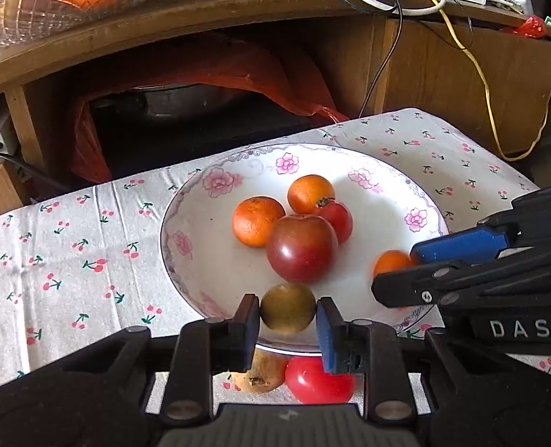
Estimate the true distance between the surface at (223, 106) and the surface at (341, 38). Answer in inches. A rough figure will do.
8

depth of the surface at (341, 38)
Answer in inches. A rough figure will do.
18

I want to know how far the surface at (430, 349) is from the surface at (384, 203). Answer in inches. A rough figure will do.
7

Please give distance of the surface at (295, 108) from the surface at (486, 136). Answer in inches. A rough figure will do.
13

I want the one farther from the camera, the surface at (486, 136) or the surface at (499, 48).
surface at (486, 136)

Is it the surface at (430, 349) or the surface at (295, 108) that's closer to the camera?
surface at (430, 349)

